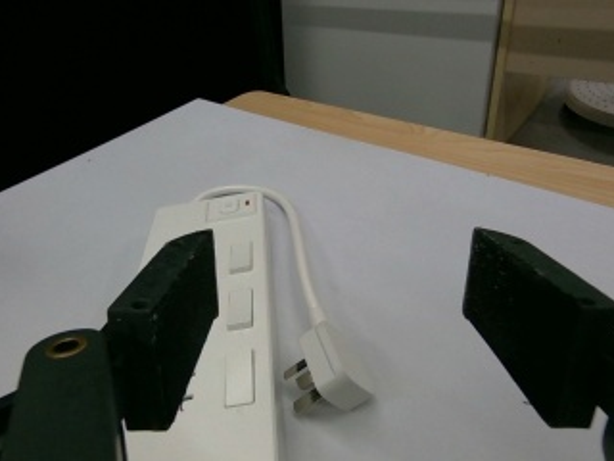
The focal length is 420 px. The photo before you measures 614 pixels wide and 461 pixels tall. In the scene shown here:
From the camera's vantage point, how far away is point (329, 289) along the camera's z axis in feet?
0.890

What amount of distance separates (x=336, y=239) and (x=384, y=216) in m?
0.045

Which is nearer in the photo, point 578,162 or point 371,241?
point 371,241

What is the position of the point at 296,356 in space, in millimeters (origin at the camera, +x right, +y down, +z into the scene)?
(-6, 71, 235)

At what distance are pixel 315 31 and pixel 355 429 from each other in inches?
63.16

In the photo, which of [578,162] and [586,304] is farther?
[578,162]

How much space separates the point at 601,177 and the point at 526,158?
0.208 feet

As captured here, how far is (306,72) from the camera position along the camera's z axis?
1.687 metres

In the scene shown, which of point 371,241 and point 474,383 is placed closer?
point 474,383

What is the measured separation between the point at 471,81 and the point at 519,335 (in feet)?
4.785

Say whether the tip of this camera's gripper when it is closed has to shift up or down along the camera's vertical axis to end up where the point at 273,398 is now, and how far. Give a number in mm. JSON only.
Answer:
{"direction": "down", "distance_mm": 71}

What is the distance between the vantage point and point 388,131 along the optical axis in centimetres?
47.5

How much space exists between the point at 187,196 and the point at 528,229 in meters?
0.281

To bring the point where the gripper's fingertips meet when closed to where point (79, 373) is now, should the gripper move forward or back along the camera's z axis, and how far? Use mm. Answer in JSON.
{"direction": "back", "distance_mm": 53}

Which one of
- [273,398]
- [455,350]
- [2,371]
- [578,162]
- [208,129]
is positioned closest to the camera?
[273,398]

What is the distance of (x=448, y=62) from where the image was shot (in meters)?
1.359

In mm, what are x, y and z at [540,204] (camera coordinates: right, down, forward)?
(175, -19, 312)

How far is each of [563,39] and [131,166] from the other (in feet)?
4.105

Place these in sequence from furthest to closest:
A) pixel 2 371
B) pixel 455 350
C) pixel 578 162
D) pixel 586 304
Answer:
pixel 578 162 → pixel 2 371 → pixel 455 350 → pixel 586 304

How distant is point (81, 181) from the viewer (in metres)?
0.431

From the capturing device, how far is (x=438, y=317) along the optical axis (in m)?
0.243

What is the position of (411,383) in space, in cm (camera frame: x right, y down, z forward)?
(5.3, 7.8, 21.3)

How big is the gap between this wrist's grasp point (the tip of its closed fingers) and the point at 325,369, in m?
0.096

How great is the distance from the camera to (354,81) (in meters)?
1.591

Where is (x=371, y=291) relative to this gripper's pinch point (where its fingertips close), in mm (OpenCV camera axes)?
(32, 32, 153)

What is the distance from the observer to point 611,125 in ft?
4.808

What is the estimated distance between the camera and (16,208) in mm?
403
